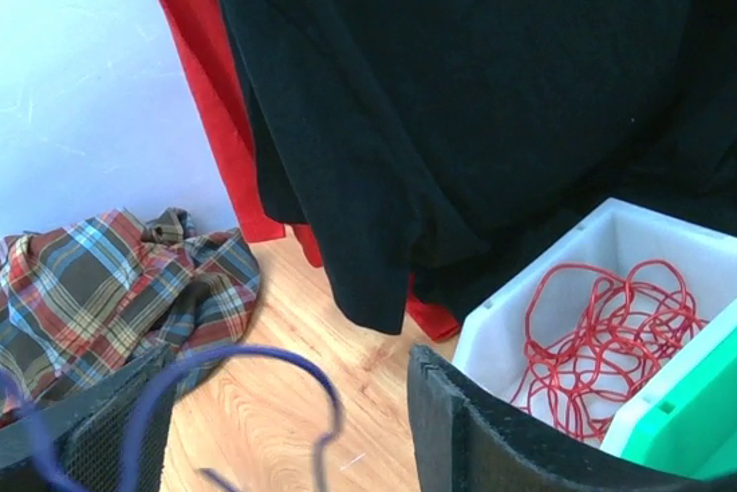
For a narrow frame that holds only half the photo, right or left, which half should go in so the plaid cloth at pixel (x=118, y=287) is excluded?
Right.
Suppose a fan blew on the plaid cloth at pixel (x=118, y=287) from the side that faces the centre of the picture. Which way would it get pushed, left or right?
Left.
